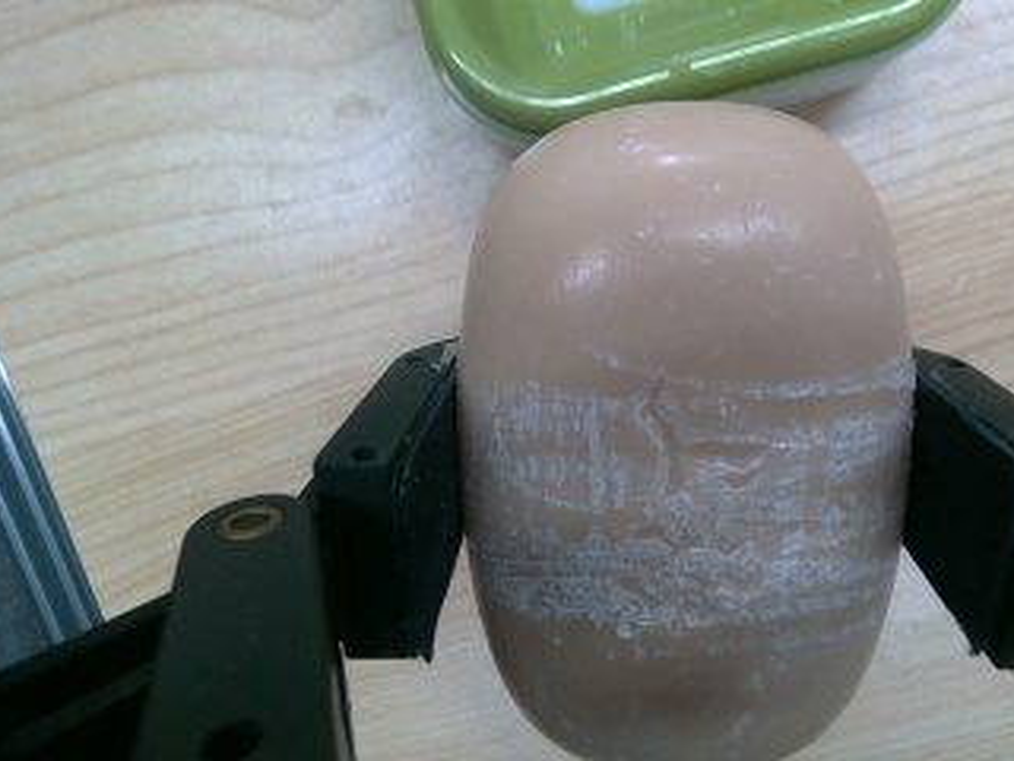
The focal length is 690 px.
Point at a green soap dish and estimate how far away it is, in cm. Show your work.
Position in the image: (663, 49)
Endpoints: (438, 71), (876, 71)
Apparent size = 876 - 438 = 438 px
Actual size ≈ 7.4 cm
Distance from the camera = focal length * actual size / apparent size = 690 * 7.4 / 438 = 11.7 cm
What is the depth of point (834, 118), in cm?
14.5
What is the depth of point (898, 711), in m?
0.16
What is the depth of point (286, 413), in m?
0.15
